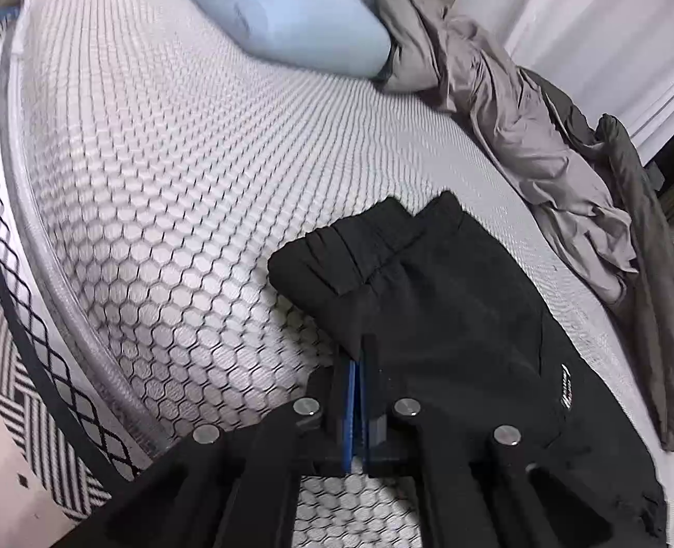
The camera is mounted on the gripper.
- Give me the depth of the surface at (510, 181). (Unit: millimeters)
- 589mm
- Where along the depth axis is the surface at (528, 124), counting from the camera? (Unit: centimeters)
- 57.3cm
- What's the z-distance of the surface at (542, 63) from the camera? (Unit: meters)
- 1.209m
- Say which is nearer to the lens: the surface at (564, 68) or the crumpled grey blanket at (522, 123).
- The crumpled grey blanket at (522, 123)
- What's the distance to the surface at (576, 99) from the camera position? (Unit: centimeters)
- 119.0cm
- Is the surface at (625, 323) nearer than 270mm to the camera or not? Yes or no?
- No
